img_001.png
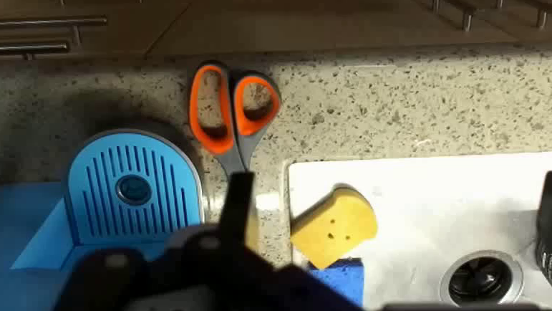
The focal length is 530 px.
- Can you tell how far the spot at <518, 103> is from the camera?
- 43.3 cm.
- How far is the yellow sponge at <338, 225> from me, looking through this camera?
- 65.5 cm.
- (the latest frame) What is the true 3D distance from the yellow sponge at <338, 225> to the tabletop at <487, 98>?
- 28.1 cm.
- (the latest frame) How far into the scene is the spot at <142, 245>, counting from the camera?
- 44.6 cm.
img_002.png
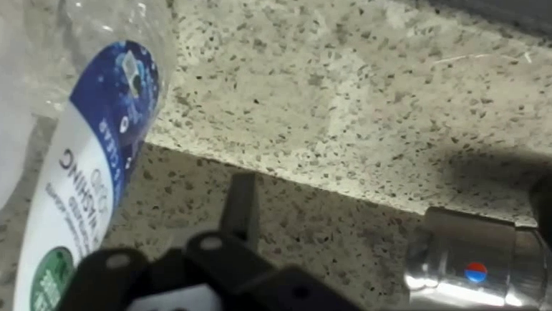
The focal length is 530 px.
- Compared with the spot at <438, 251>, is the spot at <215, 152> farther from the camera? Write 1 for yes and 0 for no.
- 1
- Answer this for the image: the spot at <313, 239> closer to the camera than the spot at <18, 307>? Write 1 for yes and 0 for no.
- 0
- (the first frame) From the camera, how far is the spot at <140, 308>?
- 10.7 cm.
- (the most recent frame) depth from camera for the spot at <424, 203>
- 28.4 cm.
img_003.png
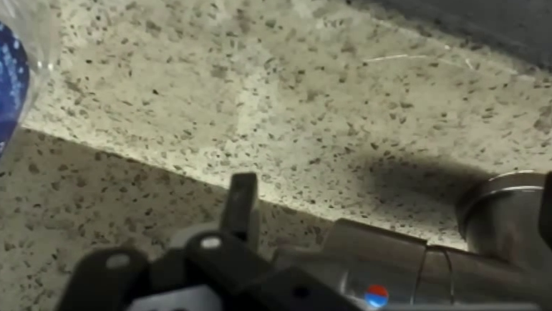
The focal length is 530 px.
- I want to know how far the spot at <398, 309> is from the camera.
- 10.0 cm.
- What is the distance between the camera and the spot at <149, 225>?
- 24.1 cm.
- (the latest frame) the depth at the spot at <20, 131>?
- 25.1 cm.
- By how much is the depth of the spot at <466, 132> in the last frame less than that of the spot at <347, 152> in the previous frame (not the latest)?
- 5.0 cm.
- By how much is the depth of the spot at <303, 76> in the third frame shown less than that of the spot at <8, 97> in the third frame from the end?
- 22.0 cm.
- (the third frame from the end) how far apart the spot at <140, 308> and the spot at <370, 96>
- 34.8 cm.
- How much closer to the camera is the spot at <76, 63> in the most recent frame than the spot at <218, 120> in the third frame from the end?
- 20.9 cm.
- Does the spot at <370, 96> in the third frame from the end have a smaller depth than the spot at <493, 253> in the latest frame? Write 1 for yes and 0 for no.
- 0
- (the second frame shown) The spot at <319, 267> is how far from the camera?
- 25.7 cm.
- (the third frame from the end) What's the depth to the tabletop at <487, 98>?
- 43.1 cm.
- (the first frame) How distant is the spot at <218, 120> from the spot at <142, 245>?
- 12.2 cm.
